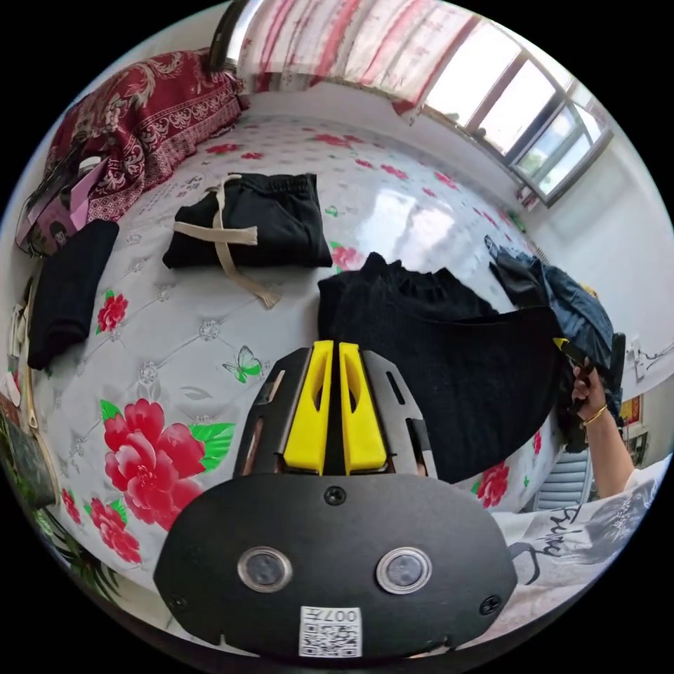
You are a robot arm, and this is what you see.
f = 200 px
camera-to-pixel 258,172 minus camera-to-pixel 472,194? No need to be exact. -0.50 m
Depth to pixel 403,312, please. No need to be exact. 0.32 m
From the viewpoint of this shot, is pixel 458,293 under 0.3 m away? No
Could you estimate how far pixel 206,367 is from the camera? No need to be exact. 0.21 m
